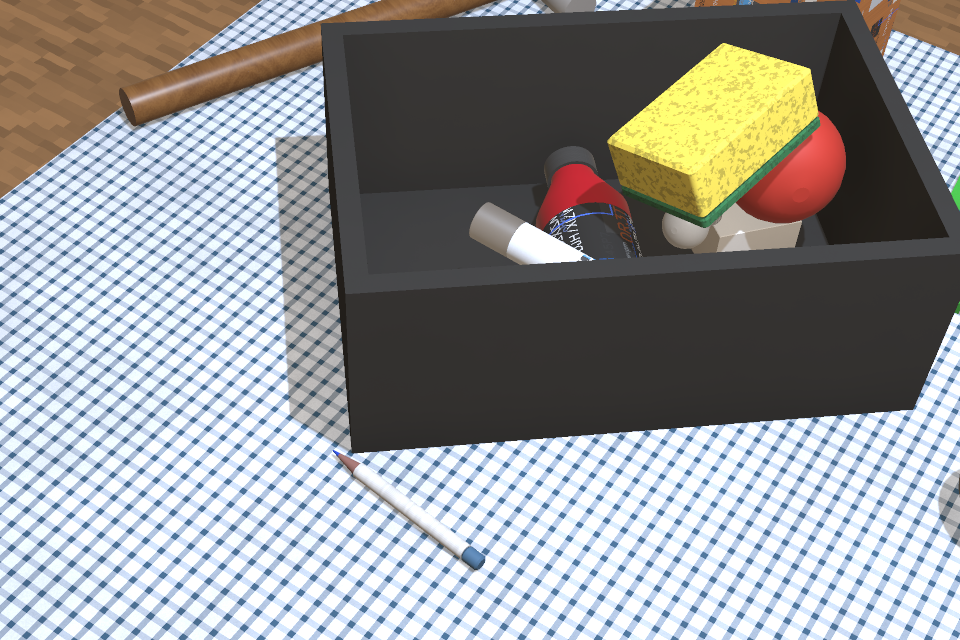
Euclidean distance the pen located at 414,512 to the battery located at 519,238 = 150 mm
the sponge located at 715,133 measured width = 68 mm
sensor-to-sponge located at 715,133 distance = 713 mm
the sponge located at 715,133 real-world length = 104 mm
